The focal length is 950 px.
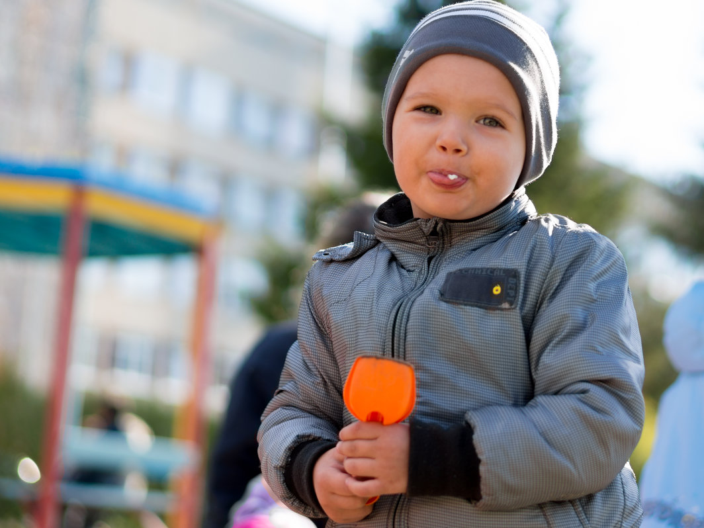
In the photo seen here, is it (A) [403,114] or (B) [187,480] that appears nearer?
(A) [403,114]

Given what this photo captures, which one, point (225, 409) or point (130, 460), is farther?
point (130, 460)

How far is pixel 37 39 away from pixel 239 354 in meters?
20.3

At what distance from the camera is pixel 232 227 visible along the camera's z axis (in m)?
32.5

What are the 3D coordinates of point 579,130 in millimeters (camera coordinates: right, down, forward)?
(3251, -1907, 13579)

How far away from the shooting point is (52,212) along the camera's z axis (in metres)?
6.55

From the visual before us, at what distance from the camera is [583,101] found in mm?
13595

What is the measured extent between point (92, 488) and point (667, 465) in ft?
25.4

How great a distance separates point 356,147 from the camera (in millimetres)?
14321

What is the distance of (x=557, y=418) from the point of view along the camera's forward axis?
4.21 ft

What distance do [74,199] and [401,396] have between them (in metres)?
5.32

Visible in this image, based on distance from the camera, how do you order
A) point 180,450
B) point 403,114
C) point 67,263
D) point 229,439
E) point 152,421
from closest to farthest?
point 403,114
point 229,439
point 67,263
point 180,450
point 152,421

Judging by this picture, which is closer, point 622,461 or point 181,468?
point 622,461

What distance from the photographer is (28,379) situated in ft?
35.7

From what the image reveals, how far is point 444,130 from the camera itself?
146 centimetres

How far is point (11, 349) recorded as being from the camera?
12.8 metres

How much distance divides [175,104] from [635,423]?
30539mm

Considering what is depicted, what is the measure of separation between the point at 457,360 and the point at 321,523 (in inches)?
21.7

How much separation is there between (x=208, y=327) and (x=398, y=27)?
25.1 ft

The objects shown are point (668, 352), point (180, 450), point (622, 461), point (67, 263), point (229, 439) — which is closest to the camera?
point (622, 461)

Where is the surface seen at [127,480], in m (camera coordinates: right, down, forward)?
(-2.44, 2.35, 10.30)

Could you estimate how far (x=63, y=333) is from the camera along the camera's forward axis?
251 inches

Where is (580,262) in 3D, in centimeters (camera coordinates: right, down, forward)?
(34, 0, 142)
